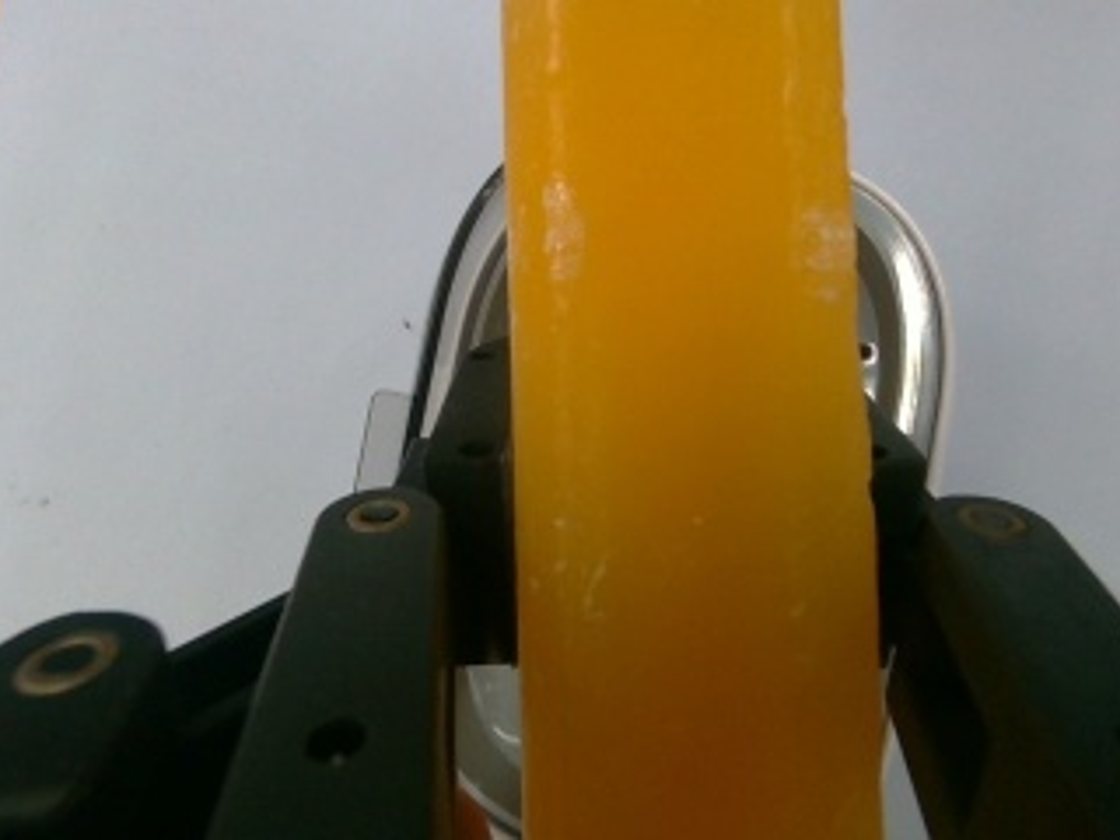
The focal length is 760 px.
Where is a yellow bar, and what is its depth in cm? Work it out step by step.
Position in the image: (691, 435)
Opposite edges: (516, 424), (863, 413)
Size in pixels = √((863 − 516)² + (424 − 413)²) = 347 px
Real size ≈ 3.4 cm
Depth = focal length × real size / size in pixels = 760 × 3.4 / 347 = 7.4 cm
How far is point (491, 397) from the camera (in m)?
0.098
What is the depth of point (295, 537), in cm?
18.2
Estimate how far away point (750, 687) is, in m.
0.071
